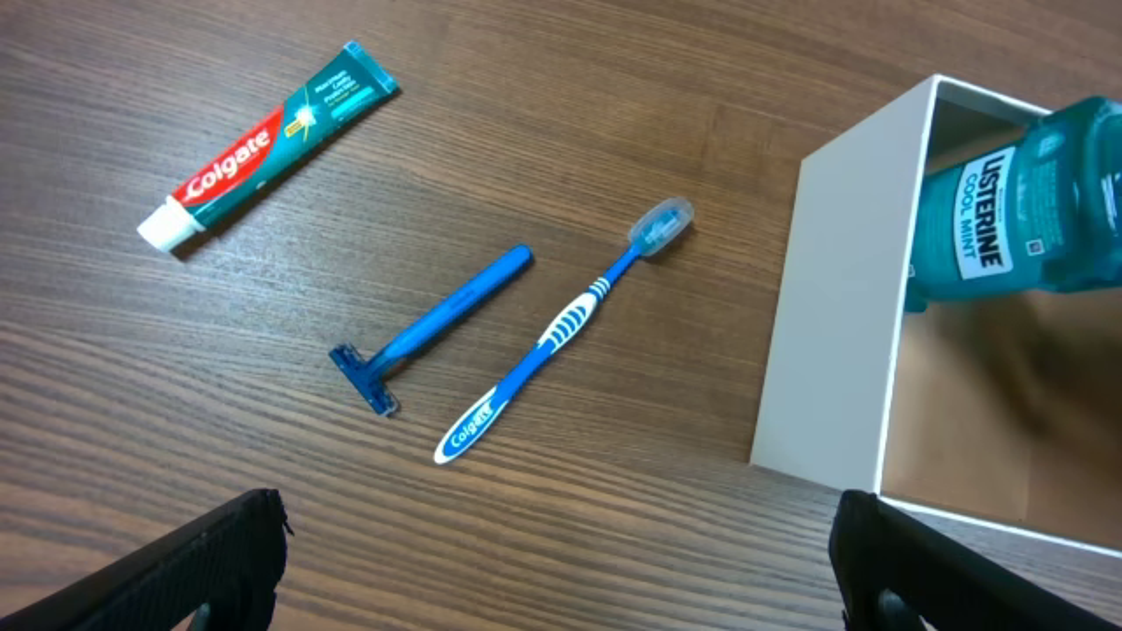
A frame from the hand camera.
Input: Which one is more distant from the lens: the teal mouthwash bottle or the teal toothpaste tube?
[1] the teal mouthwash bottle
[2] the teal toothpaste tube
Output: [2]
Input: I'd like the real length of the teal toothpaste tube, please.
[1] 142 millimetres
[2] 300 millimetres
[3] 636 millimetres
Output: [1]
